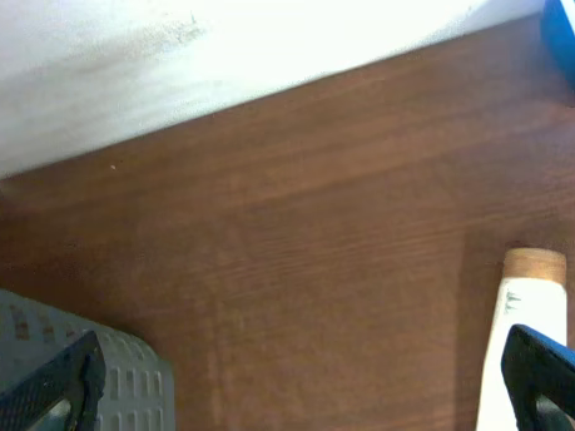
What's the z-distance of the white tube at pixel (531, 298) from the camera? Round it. 33 cm
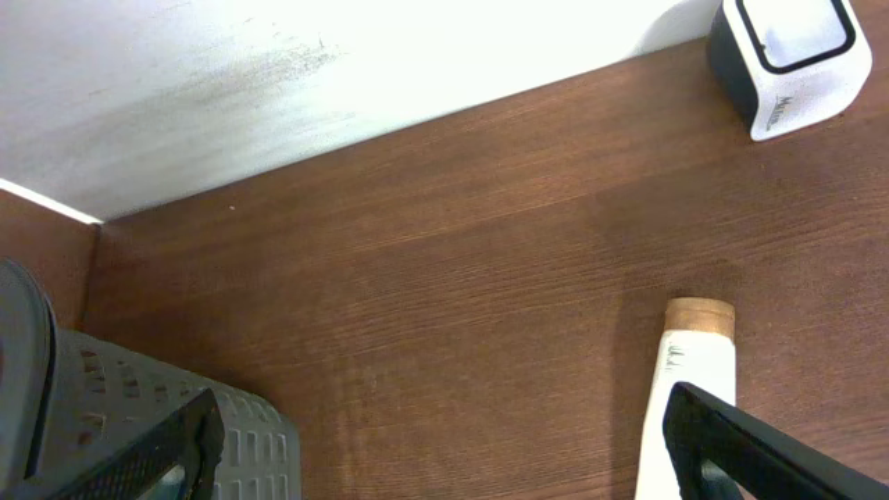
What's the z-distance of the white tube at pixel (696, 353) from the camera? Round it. 33 cm
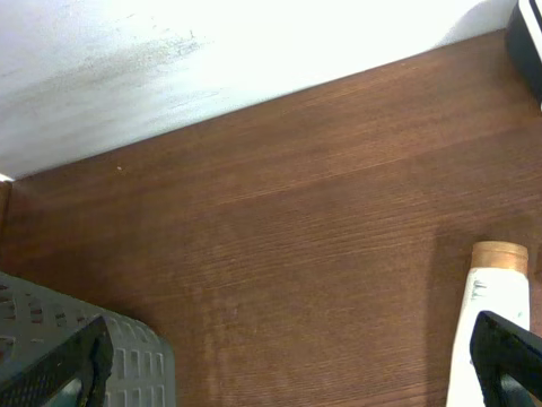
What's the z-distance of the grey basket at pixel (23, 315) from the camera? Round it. 23 cm
